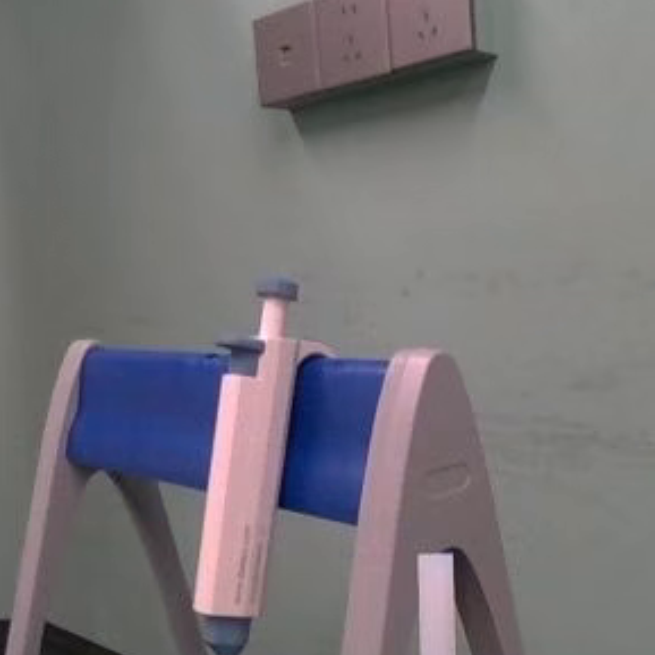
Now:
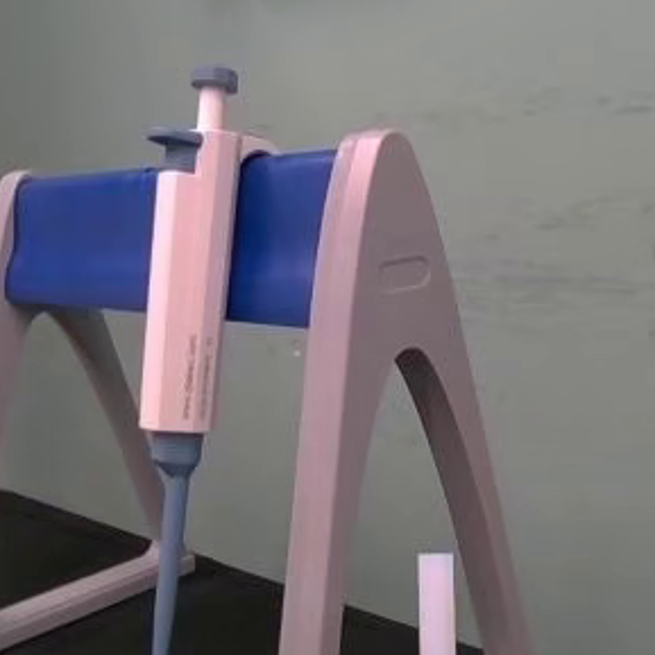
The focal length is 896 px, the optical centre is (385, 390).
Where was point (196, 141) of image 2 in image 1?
[258, 348]
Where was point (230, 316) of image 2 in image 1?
[282, 504]
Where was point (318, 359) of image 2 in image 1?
[365, 558]
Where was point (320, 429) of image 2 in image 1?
[365, 626]
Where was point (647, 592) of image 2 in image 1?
out of view
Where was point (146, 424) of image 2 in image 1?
[199, 608]
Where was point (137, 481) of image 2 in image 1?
[174, 625]
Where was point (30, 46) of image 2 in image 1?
[93, 189]
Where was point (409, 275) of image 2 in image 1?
[451, 481]
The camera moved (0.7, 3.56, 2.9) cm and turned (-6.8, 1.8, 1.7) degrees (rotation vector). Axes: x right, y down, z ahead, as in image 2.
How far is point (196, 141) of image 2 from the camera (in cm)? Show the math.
Match in image 1: (258, 348)
Lens distortion: small
Without the rotation = (258, 348) rotated by (6.8, -1.8, -1.7) degrees = (225, 244)
Parallax in y = 244 - 141 = 103 px
Pixels from centre = 244 - 390 = -146 px
Depth = (focal length * move down - pixels from centre * move ahead) / parallax = (896 * 3.56 - (-146) * 2.9) / 103 = (3189.76 - (-423.4)) / 103 = 3613.16 / 103 = 35.1 cm
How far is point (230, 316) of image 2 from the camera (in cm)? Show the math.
Match in image 1: (282, 504)
Lens distortion: small
Without the rotation = (282, 504) rotated by (6.8, -1.8, -1.7) degrees = (256, 401)
Parallax in y = 401 - 316 = 85 px
Pixels from centre = 401 - 390 = 11 px
Depth = (focal length * move down - pixels from centre * move ahead) / parallax = (896 * 3.56 - 11 * 2.9) / 85 = (3189.76 - 31.9) / 85 = 3157.86 / 85 = 37.2 cm
